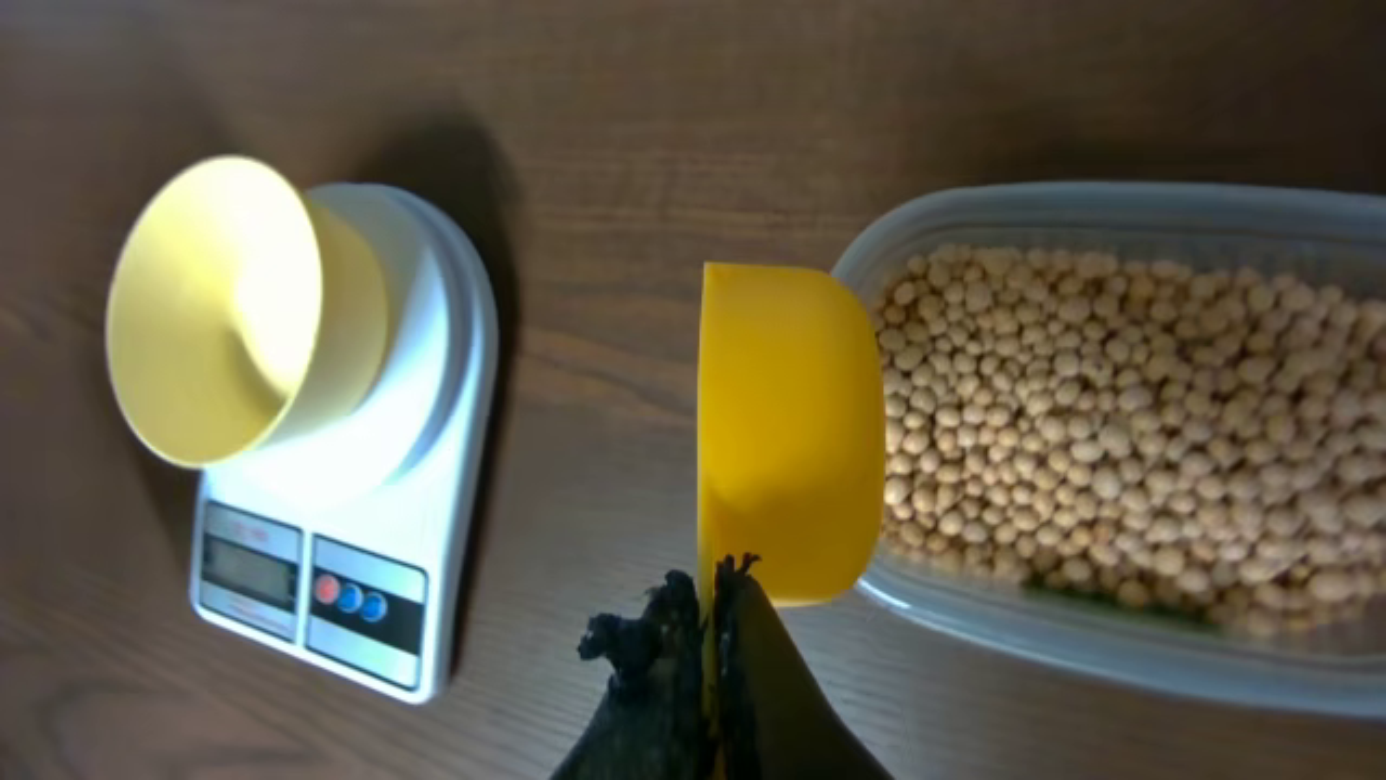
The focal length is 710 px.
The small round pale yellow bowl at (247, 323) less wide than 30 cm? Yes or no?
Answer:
yes
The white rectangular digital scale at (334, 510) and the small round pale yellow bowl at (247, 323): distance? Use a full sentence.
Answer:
A straight line from the white rectangular digital scale at (334, 510) to the small round pale yellow bowl at (247, 323) would be 9.4 cm long.
